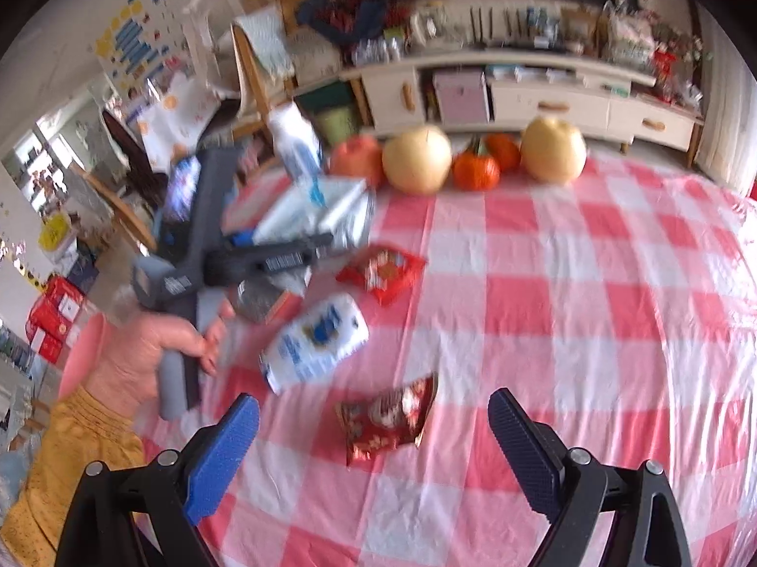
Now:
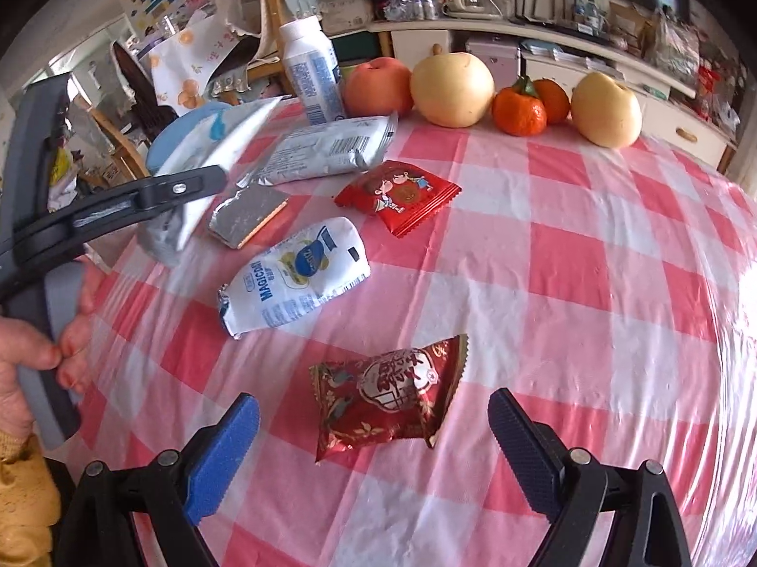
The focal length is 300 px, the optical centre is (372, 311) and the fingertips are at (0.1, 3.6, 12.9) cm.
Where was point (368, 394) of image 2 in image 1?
[375, 419]
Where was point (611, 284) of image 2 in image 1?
[553, 314]
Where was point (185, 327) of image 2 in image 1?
[231, 387]
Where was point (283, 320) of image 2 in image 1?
[311, 376]
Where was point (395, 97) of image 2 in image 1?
[371, 176]
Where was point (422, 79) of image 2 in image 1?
[391, 159]
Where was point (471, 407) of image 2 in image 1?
[448, 420]
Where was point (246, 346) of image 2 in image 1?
[285, 397]
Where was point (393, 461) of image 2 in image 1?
[398, 463]
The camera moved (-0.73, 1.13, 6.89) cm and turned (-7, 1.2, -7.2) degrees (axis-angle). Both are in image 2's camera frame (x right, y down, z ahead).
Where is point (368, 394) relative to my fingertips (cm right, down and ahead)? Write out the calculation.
Same point in image 1: (375, 419)
Lens distortion: too large to triangulate
Depth by eye ~ 11.5 cm
Right of the camera = (x - centre x) * depth / focal length = (368 - 372) * 11.5 / 300 = -0.2 cm
Down from the camera = (y - centre y) * depth / focal length = (394 - 311) * 11.5 / 300 = 3.2 cm
From the fingertips = (right, down, depth) - fingertips = (-0.2, 3.2, 11.5) - (0.1, 3.6, 12.9) = (-0.3, -0.4, -1.4) cm
Between the fingers? yes
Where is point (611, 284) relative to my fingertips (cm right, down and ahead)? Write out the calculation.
Same point in image 1: (553, 314)
Lens distortion: too large to triangulate
Depth by eye ~ 14.0 cm
Right of the camera ~ 14.6 cm
Down from the camera ~ -1.6 cm
From the fingertips = (right, down, depth) - fingertips = (14.6, -1.6, 14.0) - (0.1, 3.6, 12.9) = (14.5, -5.2, 1.1) cm
Between the fingers? no
